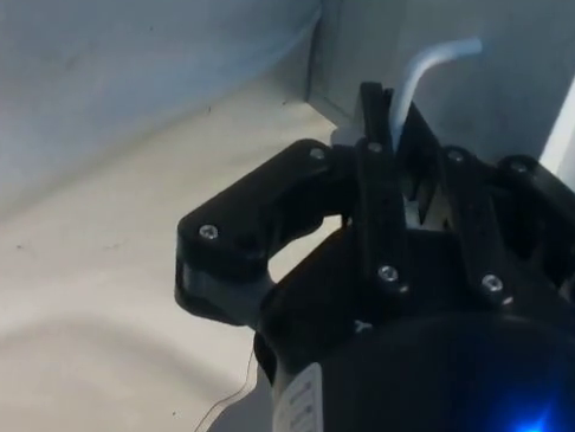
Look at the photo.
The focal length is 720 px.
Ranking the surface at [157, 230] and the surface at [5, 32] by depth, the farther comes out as the surface at [157, 230].
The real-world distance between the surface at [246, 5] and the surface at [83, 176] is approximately 0.167m.
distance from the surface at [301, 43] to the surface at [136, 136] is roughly 0.149m
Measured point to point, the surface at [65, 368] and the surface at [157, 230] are 0.147m apart.
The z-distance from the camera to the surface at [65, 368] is 0.616m.
